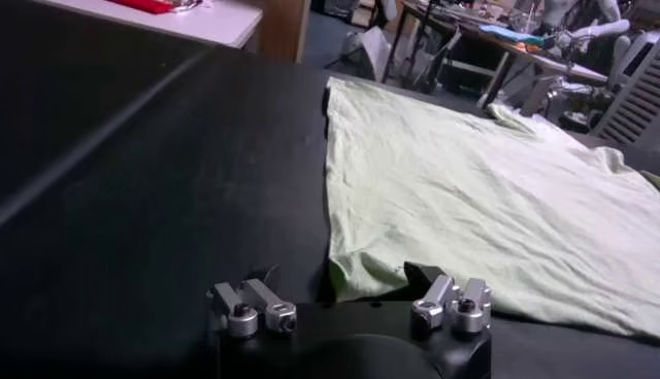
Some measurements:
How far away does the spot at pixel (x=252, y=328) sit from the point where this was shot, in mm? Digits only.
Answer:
152
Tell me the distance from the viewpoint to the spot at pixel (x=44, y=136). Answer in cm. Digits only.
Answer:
29.5
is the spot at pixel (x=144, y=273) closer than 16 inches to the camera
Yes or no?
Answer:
yes
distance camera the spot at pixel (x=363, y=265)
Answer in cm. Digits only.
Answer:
24.9
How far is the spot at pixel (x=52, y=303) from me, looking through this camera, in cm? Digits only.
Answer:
18.3
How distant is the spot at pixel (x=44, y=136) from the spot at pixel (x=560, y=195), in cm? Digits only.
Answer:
57.5
